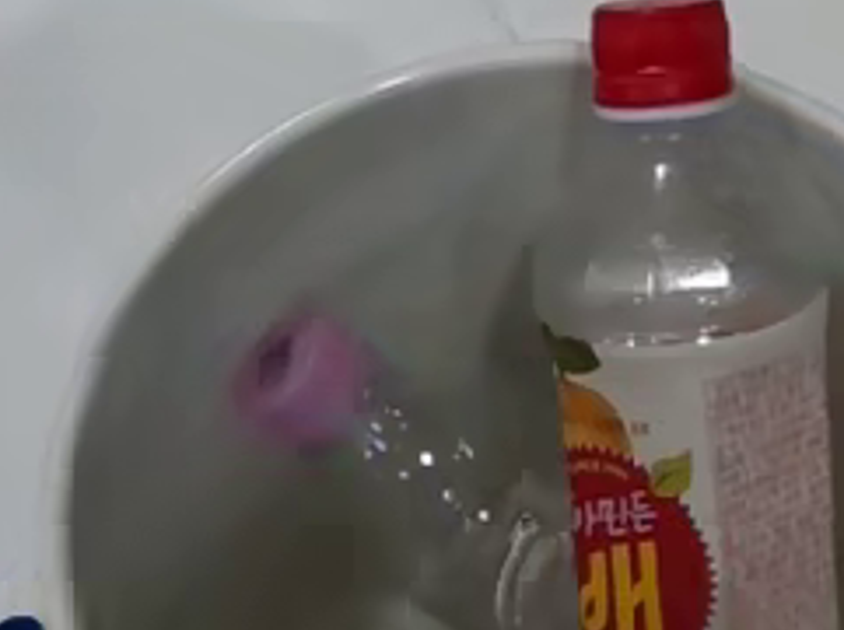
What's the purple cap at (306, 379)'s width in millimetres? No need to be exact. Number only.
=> 30
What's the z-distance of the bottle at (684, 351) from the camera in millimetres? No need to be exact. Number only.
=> 295
